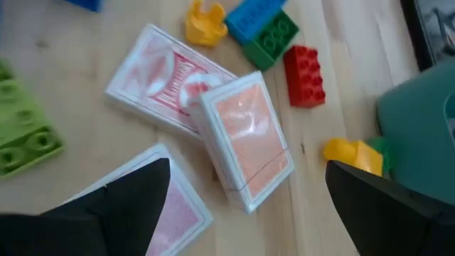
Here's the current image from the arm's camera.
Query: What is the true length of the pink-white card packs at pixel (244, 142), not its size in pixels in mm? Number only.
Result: 90
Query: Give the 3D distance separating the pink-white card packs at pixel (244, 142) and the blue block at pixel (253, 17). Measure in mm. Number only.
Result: 141
